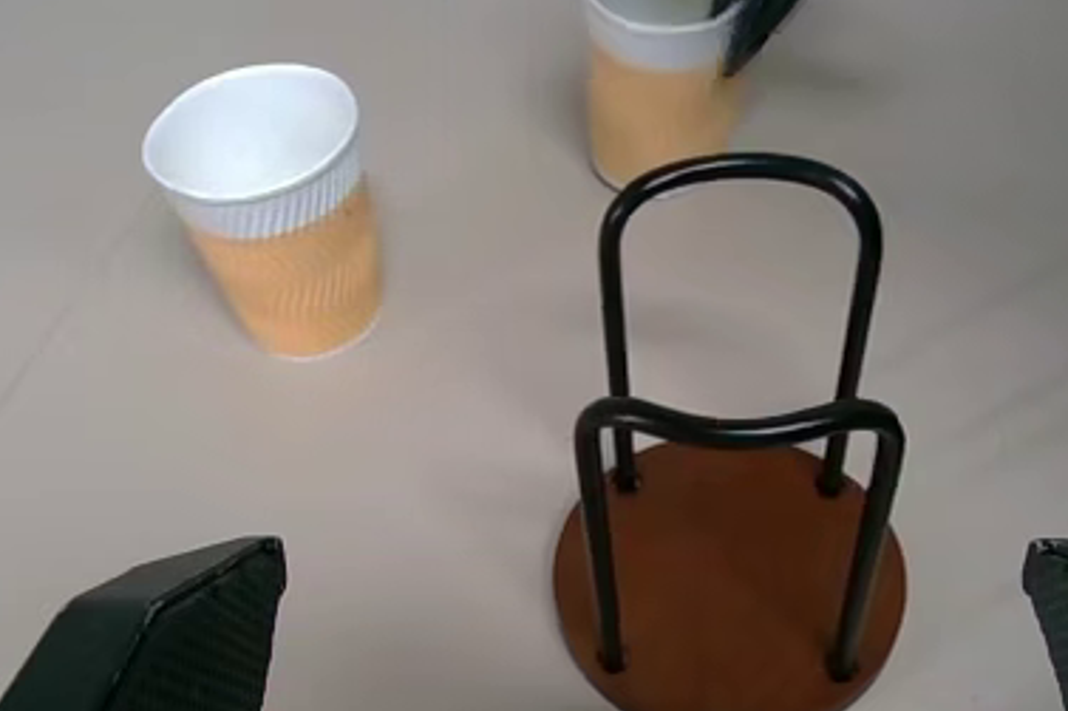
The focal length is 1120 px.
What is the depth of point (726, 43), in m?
0.39
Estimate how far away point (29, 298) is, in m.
0.45
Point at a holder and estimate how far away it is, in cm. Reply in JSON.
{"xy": [709, 613], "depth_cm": 32.3}
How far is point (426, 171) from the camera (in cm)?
46.4
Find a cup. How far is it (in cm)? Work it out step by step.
Location: (256, 148)
Endpoints: (240, 68), (285, 356)
Apparent size = sqrt((285 - 240)^2 + (356 - 68)^2) = 291 px
Real size: about 10.0 cm
Distance = focal length * real size / apparent size = 1120 * 10.0 / 291 = 38.5 cm
